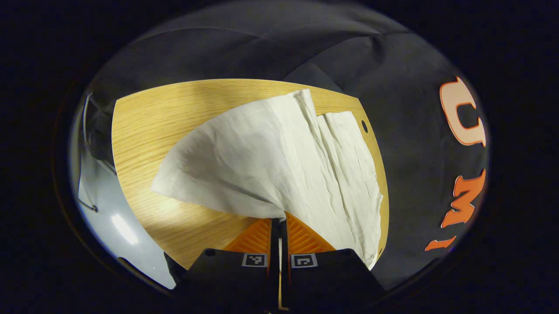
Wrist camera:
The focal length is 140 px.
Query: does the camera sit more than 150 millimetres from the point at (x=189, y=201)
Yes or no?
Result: No
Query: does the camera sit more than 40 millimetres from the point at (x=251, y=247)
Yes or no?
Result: Yes
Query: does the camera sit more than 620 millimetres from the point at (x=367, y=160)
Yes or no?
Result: No
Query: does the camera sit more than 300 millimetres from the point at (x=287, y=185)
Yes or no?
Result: No
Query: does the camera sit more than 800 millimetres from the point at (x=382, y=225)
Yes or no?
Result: No
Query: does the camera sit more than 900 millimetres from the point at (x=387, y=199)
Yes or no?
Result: No
